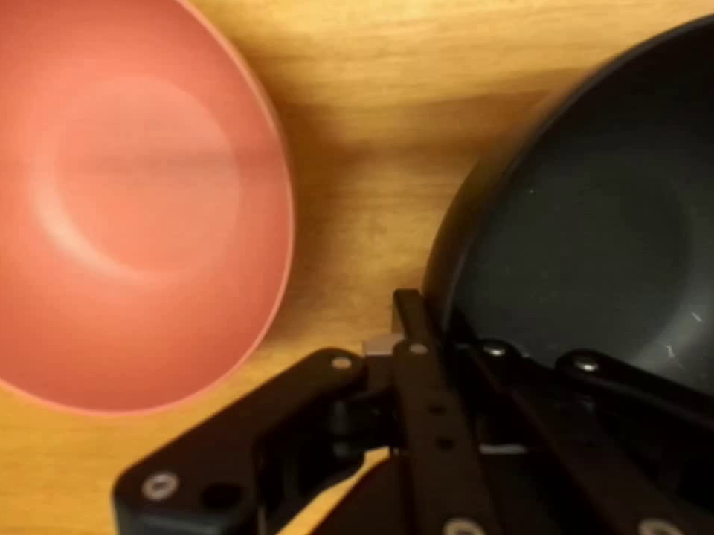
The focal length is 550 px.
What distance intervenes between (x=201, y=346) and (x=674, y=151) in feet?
0.620

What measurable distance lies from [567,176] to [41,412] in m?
0.299

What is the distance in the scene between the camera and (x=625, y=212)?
0.194 m

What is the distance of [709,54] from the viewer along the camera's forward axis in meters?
0.146

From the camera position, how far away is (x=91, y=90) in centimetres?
23.6

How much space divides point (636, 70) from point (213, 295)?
18.3cm

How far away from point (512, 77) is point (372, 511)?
182 mm

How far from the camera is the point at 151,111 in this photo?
0.236 m

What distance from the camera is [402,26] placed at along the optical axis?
21.4cm

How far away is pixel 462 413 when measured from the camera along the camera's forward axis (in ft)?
0.320

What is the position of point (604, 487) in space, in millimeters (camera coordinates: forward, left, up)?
(78, -34, -31)

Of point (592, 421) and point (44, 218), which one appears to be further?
point (44, 218)

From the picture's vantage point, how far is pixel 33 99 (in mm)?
233

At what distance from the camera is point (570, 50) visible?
210mm

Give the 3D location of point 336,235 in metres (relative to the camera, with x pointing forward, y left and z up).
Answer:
(0.245, 0.009, 0.014)

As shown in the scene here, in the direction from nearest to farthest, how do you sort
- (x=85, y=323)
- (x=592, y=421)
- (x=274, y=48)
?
1. (x=592, y=421)
2. (x=274, y=48)
3. (x=85, y=323)

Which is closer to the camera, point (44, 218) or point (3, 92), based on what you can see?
point (3, 92)

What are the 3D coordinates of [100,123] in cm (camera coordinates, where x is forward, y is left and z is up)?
(24.1, 11.6, 6.5)

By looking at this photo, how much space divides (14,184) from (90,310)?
0.068 meters

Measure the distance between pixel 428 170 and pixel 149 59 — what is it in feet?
0.413

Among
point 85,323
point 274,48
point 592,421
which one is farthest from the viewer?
point 85,323

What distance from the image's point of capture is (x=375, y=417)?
12.3 cm

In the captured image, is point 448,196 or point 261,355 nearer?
point 448,196
